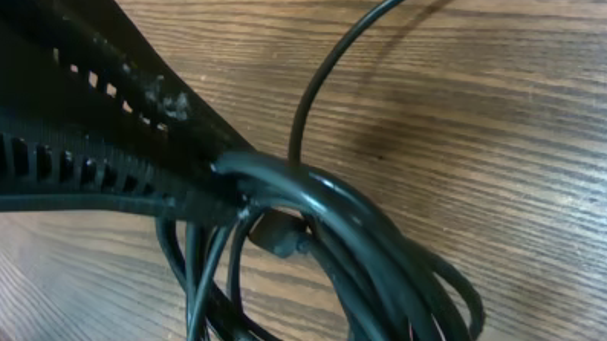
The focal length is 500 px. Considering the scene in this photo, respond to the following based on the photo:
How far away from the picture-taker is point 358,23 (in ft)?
0.77

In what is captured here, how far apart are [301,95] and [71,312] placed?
0.28 metres

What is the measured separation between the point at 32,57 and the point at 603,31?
0.566 ft

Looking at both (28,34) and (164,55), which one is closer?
(28,34)

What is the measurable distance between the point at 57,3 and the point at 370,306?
87 mm

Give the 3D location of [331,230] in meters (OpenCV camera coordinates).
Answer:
(0.006, 0.013, 0.109)

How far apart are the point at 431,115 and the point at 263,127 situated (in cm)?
10.3

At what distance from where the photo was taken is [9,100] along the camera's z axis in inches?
3.56

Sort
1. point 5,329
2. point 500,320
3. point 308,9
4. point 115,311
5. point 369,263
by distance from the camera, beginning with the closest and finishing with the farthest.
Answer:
point 369,263 → point 500,320 → point 308,9 → point 115,311 → point 5,329

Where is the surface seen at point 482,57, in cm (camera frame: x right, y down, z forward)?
(7.2, -4.5, 19.7)

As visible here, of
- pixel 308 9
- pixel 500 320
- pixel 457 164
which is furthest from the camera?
pixel 308 9

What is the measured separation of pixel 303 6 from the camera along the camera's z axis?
0.888ft

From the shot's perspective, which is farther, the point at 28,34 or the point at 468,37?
the point at 468,37

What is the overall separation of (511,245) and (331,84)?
0.12 metres

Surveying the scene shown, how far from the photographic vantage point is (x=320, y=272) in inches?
9.25

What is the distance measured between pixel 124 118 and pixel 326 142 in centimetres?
14.8

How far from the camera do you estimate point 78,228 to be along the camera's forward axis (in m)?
0.41

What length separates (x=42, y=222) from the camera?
1.510 ft

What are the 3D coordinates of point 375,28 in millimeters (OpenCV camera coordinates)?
(34, -67, 235)

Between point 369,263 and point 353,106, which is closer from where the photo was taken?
point 369,263

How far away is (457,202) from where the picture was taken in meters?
0.19

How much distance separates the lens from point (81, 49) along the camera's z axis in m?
0.10

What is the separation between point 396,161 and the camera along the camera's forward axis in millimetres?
216
